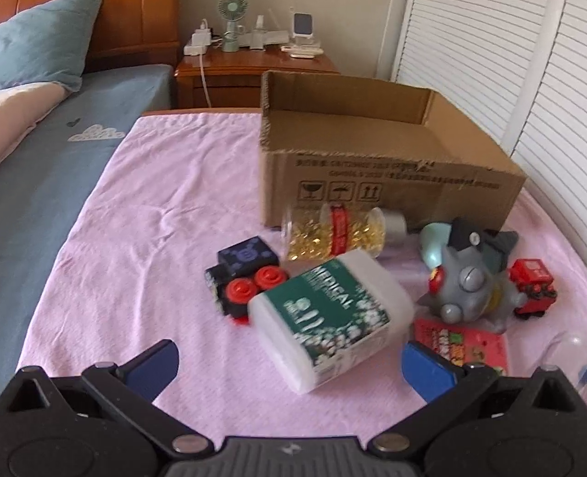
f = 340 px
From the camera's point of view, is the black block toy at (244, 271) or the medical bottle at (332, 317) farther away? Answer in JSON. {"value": "black block toy"}
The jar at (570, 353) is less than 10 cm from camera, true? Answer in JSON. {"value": false}
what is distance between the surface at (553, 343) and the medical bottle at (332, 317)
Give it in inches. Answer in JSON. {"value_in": 8.5}
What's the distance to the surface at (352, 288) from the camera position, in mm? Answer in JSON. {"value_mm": 200}
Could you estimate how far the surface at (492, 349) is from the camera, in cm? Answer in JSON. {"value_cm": 21.0}
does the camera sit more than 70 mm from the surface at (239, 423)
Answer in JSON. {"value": true}
